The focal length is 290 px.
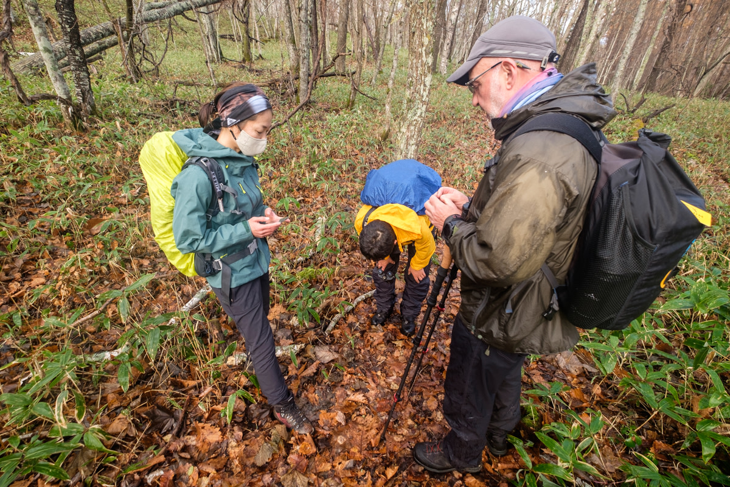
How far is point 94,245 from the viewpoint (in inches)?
145

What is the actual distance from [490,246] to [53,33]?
32.6 feet

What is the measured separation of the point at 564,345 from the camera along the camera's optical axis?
60.4 inches

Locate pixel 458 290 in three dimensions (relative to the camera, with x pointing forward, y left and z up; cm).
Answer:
(401, -130, -65)

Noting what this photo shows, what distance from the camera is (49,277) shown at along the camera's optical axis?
11.0 ft

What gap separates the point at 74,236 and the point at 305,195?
131 inches

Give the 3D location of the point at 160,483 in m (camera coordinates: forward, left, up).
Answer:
(2.00, 1.42, -1.66)

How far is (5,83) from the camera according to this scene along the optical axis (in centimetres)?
621

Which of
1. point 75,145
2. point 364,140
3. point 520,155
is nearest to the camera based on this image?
point 520,155

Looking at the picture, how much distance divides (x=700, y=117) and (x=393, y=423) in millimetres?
19071

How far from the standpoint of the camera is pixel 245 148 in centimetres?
209

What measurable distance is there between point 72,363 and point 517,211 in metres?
3.07

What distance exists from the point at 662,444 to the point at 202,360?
377 centimetres

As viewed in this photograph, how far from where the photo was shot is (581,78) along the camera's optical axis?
130cm

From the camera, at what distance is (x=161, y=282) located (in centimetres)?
334

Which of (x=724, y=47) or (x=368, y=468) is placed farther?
(x=724, y=47)

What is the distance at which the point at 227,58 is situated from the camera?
15.2m

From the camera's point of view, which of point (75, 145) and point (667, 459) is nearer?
point (667, 459)

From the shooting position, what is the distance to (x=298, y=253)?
13.2ft

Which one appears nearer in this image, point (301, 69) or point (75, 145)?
point (75, 145)

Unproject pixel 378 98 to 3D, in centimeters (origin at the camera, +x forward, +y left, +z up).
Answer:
(1099, -52, 550)

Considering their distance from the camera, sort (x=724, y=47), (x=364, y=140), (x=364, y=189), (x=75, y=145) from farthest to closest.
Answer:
(x=724, y=47) → (x=364, y=140) → (x=75, y=145) → (x=364, y=189)

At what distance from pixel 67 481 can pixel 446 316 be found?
138 inches
